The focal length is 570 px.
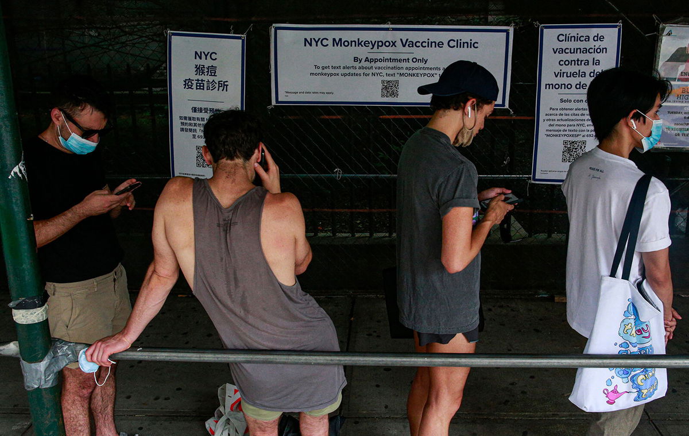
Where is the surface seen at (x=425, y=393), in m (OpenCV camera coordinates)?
(0.39, 0.84, 2.72)

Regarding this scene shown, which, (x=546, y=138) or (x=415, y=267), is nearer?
(x=415, y=267)

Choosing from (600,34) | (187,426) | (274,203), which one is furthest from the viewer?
(600,34)

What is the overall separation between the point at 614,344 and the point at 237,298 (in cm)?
143

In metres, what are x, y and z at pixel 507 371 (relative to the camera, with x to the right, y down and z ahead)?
(1.11, 1.04, 3.86)

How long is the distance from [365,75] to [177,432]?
9.30 ft

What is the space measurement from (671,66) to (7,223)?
4.50 meters

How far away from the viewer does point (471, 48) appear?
4293mm

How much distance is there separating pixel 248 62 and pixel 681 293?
4190 millimetres

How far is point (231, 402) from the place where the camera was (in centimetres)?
313

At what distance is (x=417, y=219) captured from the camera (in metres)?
2.34

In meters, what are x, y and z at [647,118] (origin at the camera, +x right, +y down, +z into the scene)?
(1.19, -0.39, 2.23)

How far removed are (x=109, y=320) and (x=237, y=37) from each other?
2.48 metres

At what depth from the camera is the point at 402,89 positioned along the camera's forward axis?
440cm

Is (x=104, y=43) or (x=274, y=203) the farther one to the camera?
(x=104, y=43)

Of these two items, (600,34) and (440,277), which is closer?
(440,277)

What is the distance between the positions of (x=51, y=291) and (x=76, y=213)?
18.5 inches

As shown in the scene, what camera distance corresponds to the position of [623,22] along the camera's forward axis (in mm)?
4375

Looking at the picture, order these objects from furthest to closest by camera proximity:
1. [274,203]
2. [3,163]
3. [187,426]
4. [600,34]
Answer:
[600,34]
[187,426]
[274,203]
[3,163]

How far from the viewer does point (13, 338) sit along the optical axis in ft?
14.5

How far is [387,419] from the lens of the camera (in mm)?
3373

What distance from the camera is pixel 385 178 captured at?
16.1ft

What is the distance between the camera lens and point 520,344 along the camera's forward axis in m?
4.22
